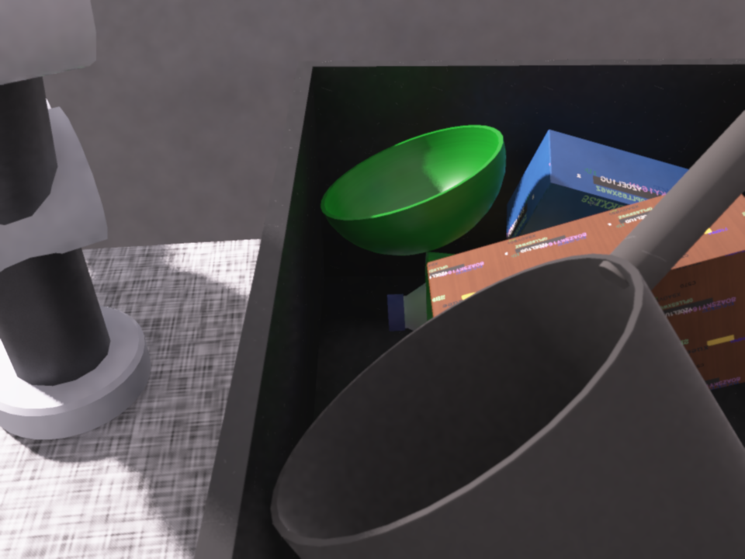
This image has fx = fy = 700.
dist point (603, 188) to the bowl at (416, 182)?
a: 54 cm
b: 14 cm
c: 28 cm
b

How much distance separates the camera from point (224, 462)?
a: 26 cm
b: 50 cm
a

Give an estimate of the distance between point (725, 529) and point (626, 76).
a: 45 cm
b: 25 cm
a

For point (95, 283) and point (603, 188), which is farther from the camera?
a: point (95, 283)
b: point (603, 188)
a

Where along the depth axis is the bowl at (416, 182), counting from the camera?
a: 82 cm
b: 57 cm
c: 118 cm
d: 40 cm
b

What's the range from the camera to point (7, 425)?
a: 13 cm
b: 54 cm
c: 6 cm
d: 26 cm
b

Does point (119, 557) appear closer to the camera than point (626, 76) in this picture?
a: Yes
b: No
a

